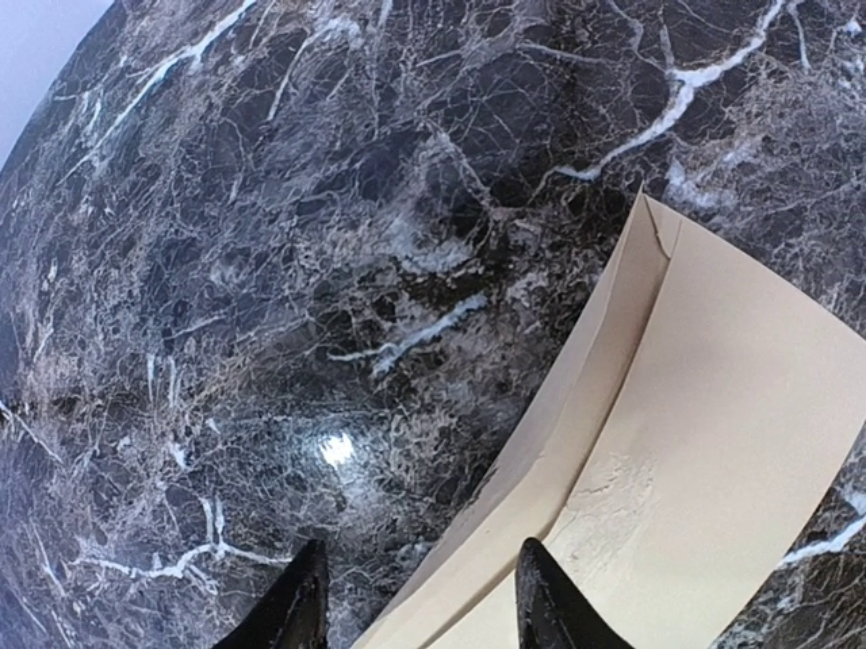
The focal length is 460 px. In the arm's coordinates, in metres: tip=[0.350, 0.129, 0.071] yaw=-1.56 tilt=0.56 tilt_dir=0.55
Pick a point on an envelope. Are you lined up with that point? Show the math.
Envelope: pixel (690, 426)
Where the gripper would land: (476, 483)
Error right in the picture: about 0.070 m
Error up in the picture: about 0.021 m
Picture right, in the arm's axes = (cos(yaw), sin(yaw)) = (cos(-1.56), sin(-1.56)) = (0.011, -1.000)
Picture up, in the arm's axes = (-sin(yaw), cos(yaw)) = (1.000, 0.011)
Move = error right * picture right + error up * picture up = 0.070 * (0.011, -1.000) + 0.021 * (1.000, 0.011) = (0.022, -0.070) m
Target = tip + move = (0.350, 0.129) + (0.022, -0.070) = (0.372, 0.059) m
Length of the move = sqrt(0.022^2 + (-0.070)^2) = 0.073 m
Lined up (within 0.02 m)? 0.073 >= 0.02, so no
